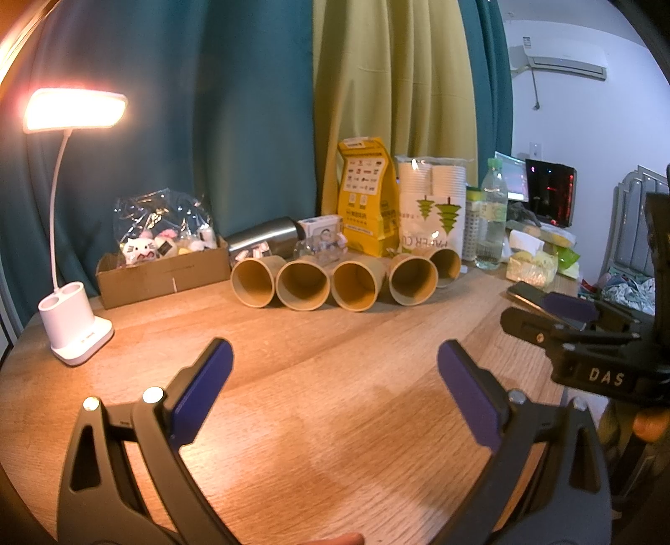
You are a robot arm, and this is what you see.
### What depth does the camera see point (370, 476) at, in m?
I'd say 0.138 m.

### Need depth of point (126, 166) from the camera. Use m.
It's roughly 0.331 m from the lens.

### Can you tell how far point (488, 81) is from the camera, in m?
0.855 m, roughly.

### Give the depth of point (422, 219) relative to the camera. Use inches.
About 19.2 in from the camera.

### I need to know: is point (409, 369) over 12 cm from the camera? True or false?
True.

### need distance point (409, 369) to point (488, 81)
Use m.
About 1.430 m, straight-line.

